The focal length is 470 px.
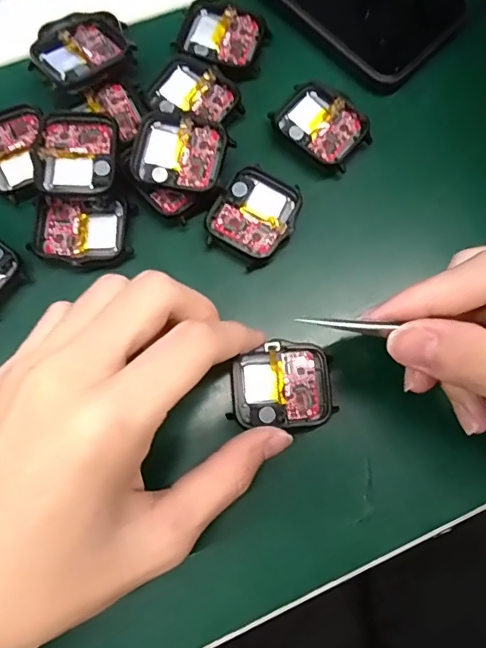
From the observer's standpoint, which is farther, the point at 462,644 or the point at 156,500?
the point at 462,644

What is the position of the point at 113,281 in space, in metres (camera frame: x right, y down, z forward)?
(-0.052, -0.017, 0.187)

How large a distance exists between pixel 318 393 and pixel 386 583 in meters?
0.244

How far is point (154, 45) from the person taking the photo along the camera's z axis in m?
0.253

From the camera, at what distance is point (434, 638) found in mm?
340

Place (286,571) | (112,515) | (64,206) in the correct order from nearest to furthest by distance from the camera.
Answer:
1. (112,515)
2. (286,571)
3. (64,206)

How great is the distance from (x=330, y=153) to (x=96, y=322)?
14.8cm

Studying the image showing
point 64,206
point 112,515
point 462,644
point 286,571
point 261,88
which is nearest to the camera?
point 112,515

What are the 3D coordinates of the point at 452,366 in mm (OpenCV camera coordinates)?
(72, 15, 162)

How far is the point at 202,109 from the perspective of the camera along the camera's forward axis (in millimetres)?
242

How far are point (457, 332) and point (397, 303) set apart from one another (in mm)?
23

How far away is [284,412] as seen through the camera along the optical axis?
0.209m

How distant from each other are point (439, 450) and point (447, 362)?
7.6 centimetres

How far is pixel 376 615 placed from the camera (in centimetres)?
35.8

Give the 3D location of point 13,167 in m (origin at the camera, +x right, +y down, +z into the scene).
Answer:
(-0.112, -0.077, 0.231)

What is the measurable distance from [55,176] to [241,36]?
0.126 metres

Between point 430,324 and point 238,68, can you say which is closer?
point 430,324

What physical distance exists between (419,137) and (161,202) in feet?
0.492

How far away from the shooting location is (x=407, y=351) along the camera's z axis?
0.170 meters

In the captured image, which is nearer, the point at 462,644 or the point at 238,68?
the point at 238,68

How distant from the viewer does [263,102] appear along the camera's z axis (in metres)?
0.250

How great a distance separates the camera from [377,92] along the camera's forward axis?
0.258 m

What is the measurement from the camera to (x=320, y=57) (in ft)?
0.848
